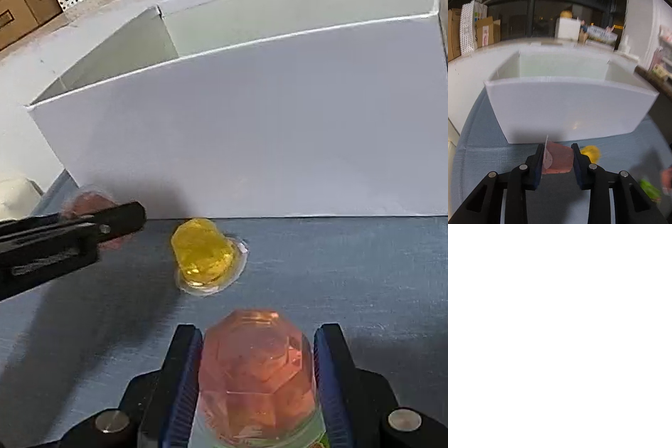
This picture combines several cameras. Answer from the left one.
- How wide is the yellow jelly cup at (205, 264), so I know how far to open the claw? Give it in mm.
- Around 47 millimeters
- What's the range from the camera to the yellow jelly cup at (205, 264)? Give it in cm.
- Around 26.2 centimeters
